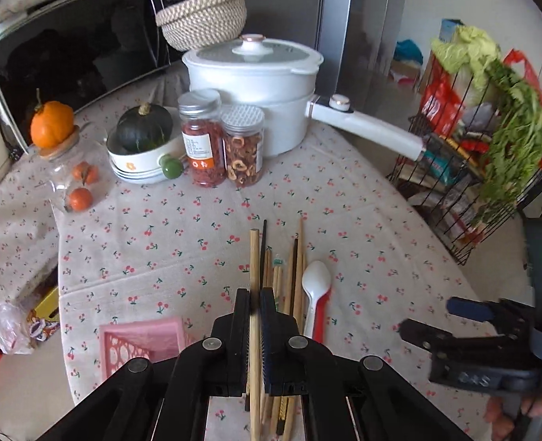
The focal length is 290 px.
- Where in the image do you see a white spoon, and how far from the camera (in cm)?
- (315, 283), 28.3 cm
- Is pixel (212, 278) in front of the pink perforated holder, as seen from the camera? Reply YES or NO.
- NO
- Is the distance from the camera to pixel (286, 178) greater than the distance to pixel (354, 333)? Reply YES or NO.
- YES
